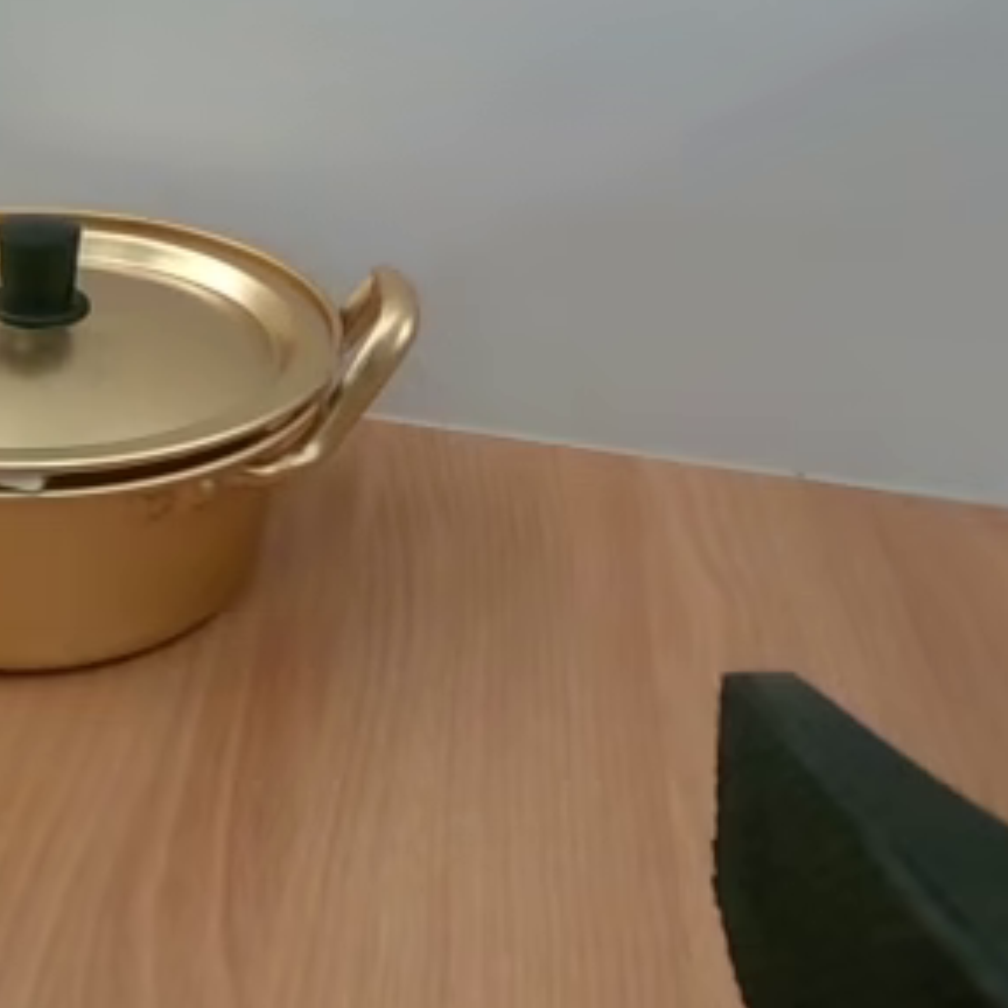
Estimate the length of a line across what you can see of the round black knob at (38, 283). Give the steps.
True size ≈ 3.0 cm
Edge pixels: (38, 218), (38, 327)
Apparent size = 327 - 218 = 109 px
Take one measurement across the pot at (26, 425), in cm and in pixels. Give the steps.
True size ≈ 12.3 cm
Edge pixels: (7, 215), (7, 670)
Apparent size = 670 - 215 = 455 px
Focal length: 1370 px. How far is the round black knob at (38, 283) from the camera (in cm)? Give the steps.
Depth = focal length * true size / apparent size = 1370 * 3.0 / 109 = 37.7 cm
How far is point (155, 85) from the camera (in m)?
0.464
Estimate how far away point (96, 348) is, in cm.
37.3
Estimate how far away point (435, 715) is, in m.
0.366
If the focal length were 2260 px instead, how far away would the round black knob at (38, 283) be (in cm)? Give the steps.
Depth = focal length * true size / apparent size = 2260 * 3.0 / 109 = 62.2 cm
